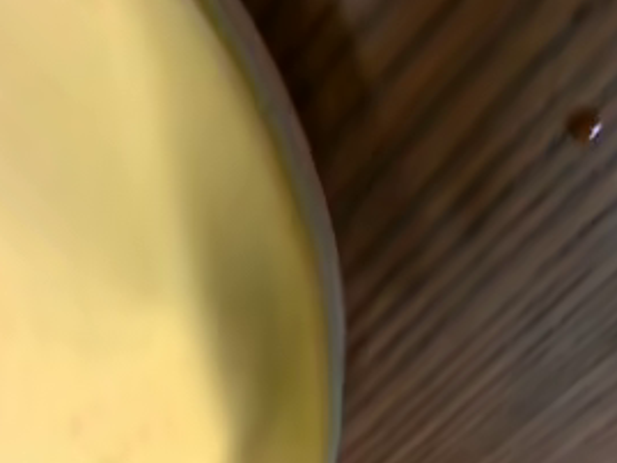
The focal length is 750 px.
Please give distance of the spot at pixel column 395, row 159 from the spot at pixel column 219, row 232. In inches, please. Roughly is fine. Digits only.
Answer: 1
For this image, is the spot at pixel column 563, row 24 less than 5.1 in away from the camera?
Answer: yes
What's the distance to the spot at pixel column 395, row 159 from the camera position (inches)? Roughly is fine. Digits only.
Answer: 4
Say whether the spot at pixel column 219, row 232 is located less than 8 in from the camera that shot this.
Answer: yes
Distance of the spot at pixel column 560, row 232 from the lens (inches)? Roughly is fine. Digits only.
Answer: 4
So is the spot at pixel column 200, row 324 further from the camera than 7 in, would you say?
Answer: no
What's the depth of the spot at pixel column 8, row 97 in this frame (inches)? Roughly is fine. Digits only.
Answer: 4
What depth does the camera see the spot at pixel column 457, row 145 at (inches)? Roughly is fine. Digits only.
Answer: 4
